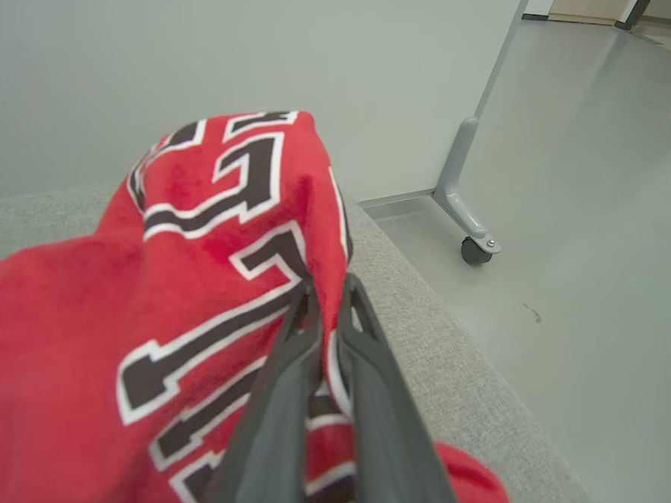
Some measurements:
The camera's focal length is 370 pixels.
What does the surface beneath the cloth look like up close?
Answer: It has a fine, speckled grey texture.
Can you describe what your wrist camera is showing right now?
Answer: My gripper's dark fingers are at a piece of red fabric with black and white lettering, which is bunched up above a speckled grey surface. Behind it is a plain pale panel with a wheeled foot, standing on a smooth, light floor.
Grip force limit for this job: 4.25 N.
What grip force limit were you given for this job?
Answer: 4.25 N
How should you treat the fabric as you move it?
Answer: I should keep a steady pinch on it and move slowly so it doesn't slip or snag.
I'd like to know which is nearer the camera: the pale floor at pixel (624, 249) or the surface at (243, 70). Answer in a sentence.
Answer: The pale floor at pixel (624, 249) and the surface at (243, 70) differ in depth, and the closer of them is the surface at (243, 70).
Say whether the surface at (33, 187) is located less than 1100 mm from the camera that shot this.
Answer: Yes
